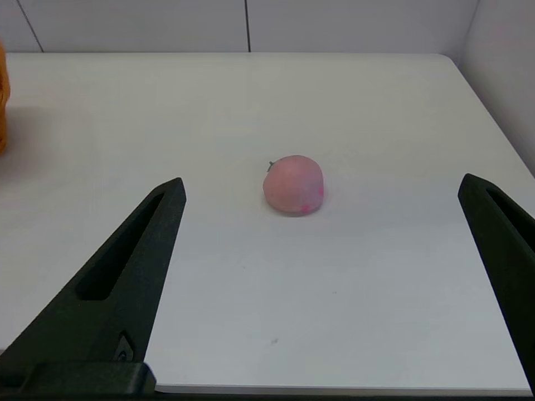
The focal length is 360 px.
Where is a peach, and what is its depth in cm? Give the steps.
Pixel: (293, 185)
Edge pixels: (262, 185), (324, 185)
Span in the image = 324 - 262 = 62 px
True span ~ 6.1 cm
Depth = focal length * true span / span in the image = 360 * 6.1 / 62 = 35.4 cm
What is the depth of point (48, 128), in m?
0.502
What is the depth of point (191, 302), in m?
0.300
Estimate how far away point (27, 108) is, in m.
0.543
